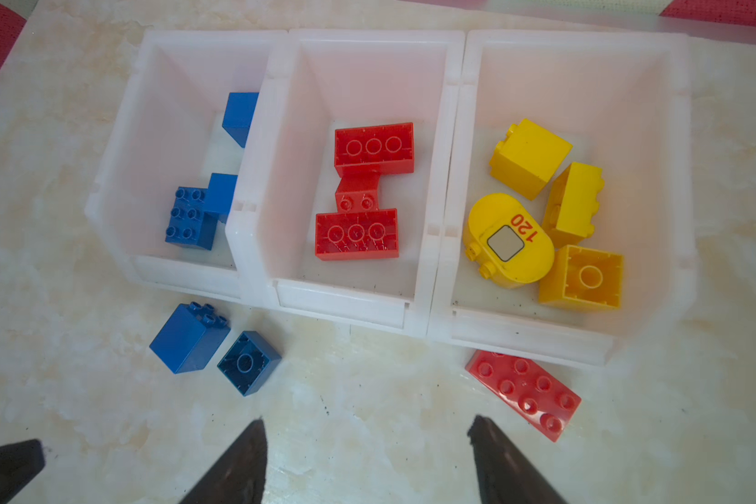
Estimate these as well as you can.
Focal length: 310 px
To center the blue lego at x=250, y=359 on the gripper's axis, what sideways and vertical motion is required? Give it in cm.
Left by 8.8 cm; down by 7.4 cm.
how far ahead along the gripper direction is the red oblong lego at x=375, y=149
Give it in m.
Approx. 0.203 m.
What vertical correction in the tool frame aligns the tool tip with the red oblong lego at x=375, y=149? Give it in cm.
Up by 5.6 cm.
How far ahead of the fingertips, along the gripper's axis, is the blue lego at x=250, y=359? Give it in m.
Approx. 0.114 m.
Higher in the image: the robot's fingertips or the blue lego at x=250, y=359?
The blue lego at x=250, y=359.
